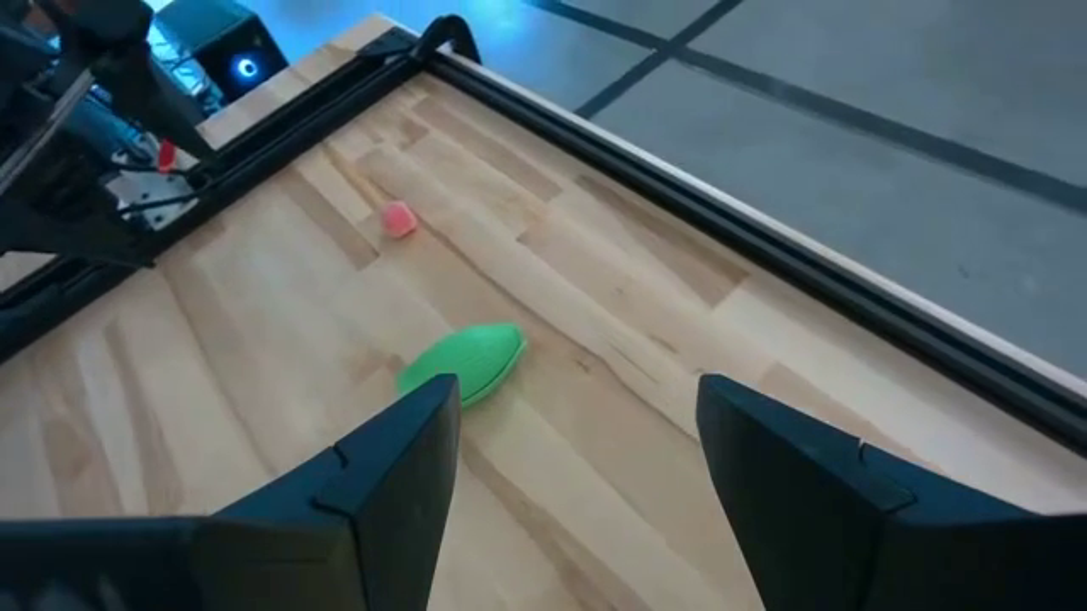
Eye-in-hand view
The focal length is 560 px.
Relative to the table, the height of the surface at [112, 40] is 21.8 cm.
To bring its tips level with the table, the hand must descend 23.7 cm.
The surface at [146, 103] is 18.4 cm above the table.
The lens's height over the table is 33.7 cm.
